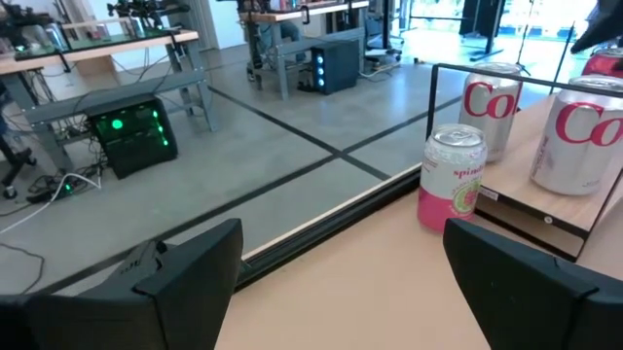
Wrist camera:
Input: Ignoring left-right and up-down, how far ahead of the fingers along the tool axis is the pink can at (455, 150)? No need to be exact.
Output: 21 cm
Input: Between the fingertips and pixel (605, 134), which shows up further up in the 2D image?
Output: pixel (605, 134)
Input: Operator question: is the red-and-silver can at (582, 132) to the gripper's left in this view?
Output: no
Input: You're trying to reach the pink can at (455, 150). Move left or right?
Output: right
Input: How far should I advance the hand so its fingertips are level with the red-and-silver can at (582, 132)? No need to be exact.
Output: 22 cm
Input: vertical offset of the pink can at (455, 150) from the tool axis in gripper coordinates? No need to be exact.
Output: 3 cm down
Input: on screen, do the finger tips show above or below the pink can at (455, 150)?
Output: below
